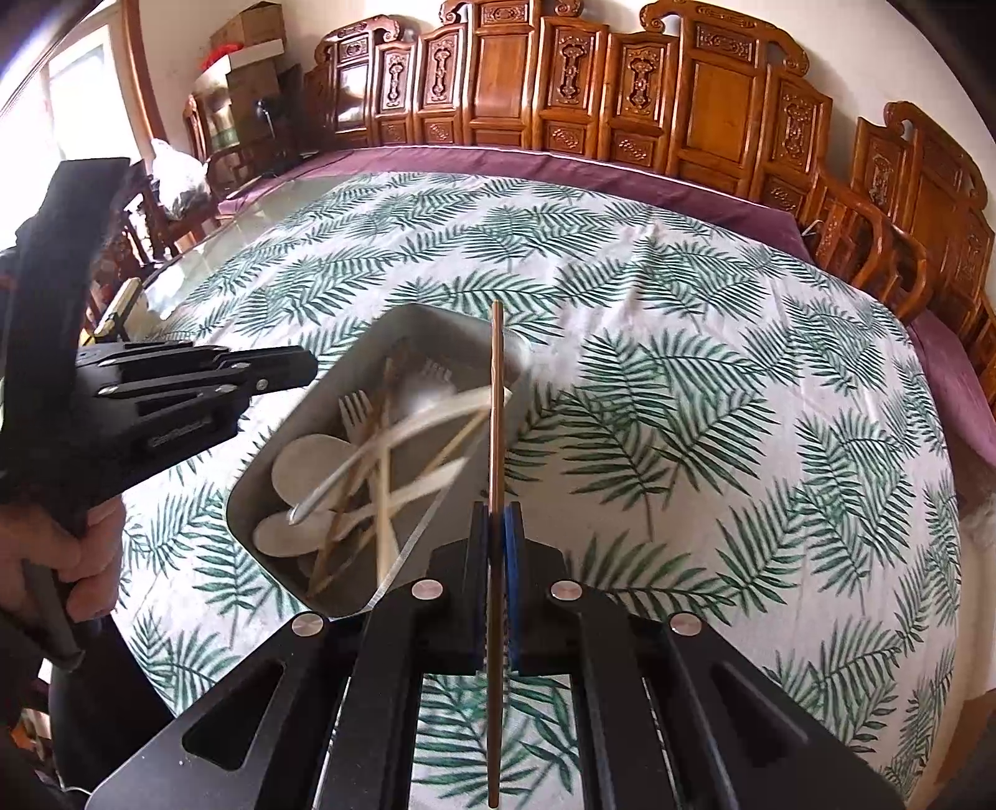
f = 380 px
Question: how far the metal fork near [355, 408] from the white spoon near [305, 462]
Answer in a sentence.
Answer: The real-world distance between the metal fork near [355, 408] and the white spoon near [305, 462] is approximately 56 mm.

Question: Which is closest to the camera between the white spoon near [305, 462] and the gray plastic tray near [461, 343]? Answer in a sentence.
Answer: Of the two, the white spoon near [305, 462] and the gray plastic tray near [461, 343], the one nearest the camera is the white spoon.

